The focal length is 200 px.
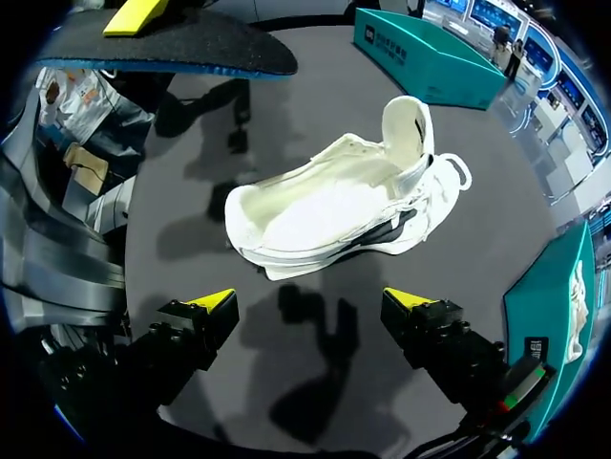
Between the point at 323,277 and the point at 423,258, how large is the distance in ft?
0.438

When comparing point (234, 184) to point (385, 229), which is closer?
point (385, 229)

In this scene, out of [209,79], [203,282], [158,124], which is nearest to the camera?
[203,282]

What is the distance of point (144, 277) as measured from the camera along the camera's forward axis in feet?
0.756

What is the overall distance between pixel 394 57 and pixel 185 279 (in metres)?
0.591

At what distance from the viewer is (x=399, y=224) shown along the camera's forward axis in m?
0.188

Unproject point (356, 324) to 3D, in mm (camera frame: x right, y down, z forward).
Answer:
(54, 121, 208)

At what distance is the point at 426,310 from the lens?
0.070 meters

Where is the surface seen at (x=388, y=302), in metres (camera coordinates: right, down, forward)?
(0.045, 0.047, 0.104)

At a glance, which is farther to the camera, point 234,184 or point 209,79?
point 209,79

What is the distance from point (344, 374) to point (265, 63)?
291mm

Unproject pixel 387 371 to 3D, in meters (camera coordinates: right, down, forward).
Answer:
(0.094, 0.184, 0.183)

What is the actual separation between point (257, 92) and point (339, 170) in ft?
1.027

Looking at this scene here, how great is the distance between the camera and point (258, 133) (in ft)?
1.028

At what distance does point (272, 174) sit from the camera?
11.10 inches

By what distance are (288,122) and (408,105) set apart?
25.1 centimetres

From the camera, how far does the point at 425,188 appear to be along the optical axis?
0.174m

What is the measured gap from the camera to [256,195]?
16.3 cm

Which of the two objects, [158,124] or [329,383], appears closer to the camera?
[329,383]

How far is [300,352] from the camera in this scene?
0.652 feet

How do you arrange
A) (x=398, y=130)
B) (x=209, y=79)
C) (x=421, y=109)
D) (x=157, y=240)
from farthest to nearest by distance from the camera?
(x=209, y=79), (x=157, y=240), (x=398, y=130), (x=421, y=109)

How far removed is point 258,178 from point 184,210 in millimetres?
126

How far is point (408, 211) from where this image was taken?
0.607ft
